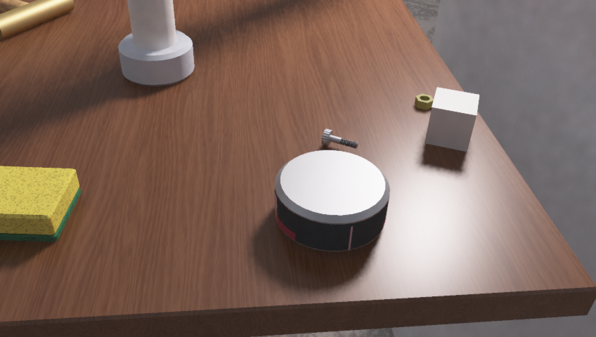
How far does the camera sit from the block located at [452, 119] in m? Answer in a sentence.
The range from the camera to the block located at [452, 119] is 0.502 meters.

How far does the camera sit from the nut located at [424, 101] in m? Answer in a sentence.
The range from the camera to the nut located at [424, 101] is 0.570 meters.

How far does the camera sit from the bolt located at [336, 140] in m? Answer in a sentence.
The range from the camera to the bolt located at [336, 140] is 0.508 meters.

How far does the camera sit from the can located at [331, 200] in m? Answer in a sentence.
The range from the camera to the can located at [331, 200] is 0.400 meters.

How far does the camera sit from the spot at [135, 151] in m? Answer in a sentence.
The range from the camera to the spot at [135, 151] is 0.499 meters.

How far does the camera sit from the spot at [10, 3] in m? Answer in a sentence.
The range from the camera to the spot at [10, 3] is 0.696 meters.

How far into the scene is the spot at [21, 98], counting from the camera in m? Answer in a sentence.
The estimated depth of the spot at [21, 98] from the camera is 0.563 meters.

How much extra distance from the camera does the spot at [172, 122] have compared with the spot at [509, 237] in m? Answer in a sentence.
The additional distance from the camera to the spot at [172, 122], beyond the spot at [509, 237], is 0.111 meters.

